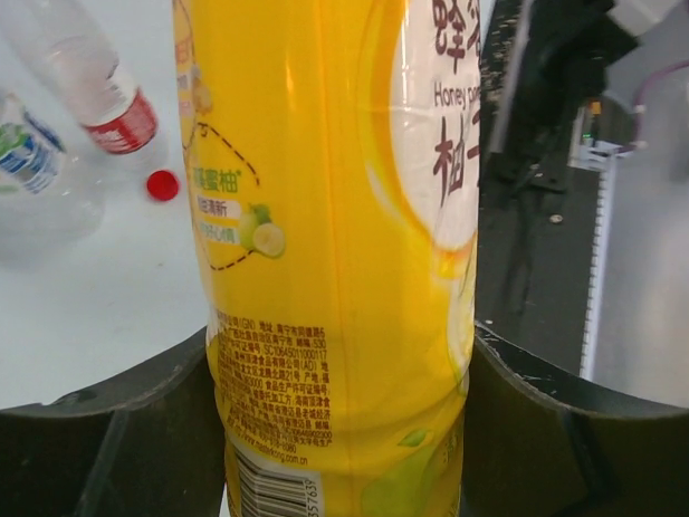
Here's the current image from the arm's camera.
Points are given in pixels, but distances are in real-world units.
(1) Checking: how far is pixel (481, 357) from pixel (539, 333)?
Solution: ~33.4 centimeters
(2) Report the point-to-point distance between pixel (468, 243) and pixel (501, 383).
Solution: ~2.9 centimeters
(3) In this image, which is closer: pixel (468, 243) or pixel (336, 93)?
Solution: That would be pixel (336, 93).
